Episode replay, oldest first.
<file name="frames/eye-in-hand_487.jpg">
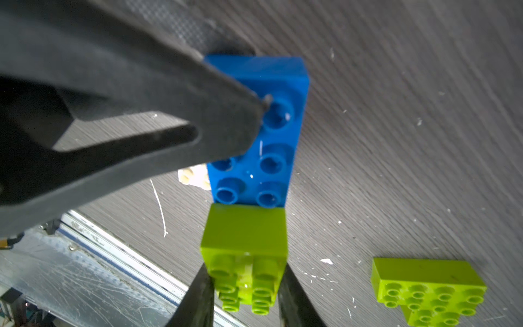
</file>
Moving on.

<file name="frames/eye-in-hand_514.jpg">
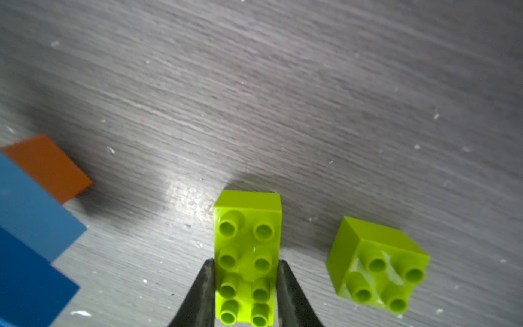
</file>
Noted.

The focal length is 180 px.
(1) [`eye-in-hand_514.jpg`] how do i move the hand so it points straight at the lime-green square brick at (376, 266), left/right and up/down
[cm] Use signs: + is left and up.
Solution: [-5.0, 1.3]
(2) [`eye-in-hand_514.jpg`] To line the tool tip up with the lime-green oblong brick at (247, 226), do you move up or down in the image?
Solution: up
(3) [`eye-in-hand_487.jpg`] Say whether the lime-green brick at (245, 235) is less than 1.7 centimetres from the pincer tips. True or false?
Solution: False.
